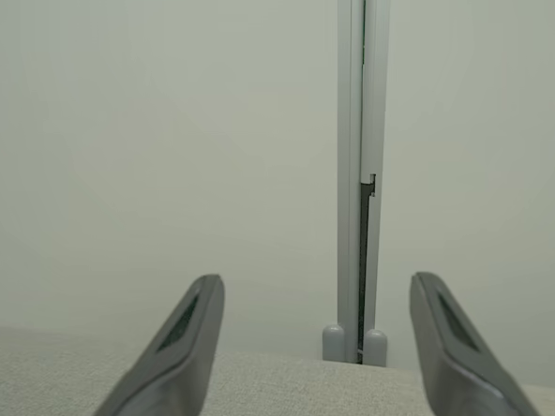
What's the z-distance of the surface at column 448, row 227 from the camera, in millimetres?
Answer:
That's 670 mm.
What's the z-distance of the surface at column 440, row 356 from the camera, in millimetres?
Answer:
That's 82 mm.
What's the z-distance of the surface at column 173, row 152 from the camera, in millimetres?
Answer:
That's 764 mm.
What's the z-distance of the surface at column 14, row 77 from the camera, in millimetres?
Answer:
That's 808 mm.
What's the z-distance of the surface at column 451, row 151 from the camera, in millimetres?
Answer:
That's 642 mm.
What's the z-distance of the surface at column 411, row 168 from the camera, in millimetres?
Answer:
That's 664 mm.
